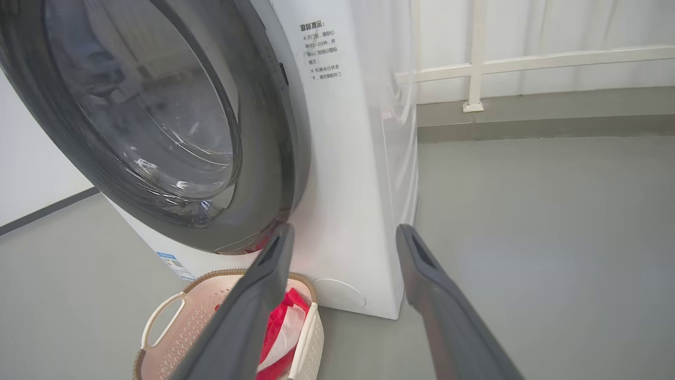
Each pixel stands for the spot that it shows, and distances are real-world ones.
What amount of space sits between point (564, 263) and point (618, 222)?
176 millimetres

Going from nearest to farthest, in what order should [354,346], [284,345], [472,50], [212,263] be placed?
[284,345], [354,346], [212,263], [472,50]

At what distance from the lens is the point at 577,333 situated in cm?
37.2

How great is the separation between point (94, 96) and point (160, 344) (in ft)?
1.301

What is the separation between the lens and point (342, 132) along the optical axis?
250 millimetres

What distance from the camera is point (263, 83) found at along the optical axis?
208 millimetres

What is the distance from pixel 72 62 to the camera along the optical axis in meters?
0.318

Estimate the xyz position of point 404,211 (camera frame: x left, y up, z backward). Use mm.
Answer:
(-112, -35, -442)

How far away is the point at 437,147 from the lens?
873 mm

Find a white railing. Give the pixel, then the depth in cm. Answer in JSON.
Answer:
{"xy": [529, 63], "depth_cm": 75.7}

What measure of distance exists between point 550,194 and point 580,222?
100mm

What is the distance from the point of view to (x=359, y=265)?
0.369m

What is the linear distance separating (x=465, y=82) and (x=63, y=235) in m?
1.678

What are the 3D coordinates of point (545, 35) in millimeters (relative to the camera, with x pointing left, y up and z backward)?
(-601, 457, -721)

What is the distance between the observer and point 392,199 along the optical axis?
34.0cm

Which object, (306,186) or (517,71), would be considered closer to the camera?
(306,186)

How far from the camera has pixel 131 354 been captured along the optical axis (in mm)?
516

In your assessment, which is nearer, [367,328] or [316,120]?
[316,120]
